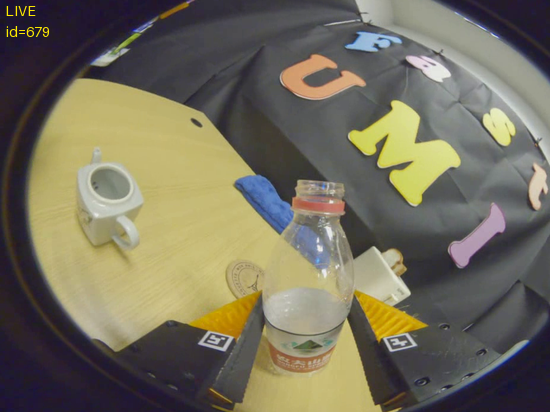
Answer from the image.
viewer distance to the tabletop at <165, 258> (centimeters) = 20.6
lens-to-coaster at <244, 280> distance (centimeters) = 26.7
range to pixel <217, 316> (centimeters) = 9.2
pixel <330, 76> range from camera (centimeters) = 60.8
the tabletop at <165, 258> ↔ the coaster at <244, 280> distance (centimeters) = 12.4
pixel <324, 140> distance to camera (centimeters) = 60.6
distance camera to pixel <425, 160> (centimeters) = 47.6
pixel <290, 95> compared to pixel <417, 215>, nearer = pixel <417, 215>
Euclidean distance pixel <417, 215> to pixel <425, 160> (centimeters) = 22.3
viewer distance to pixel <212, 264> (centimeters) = 25.7
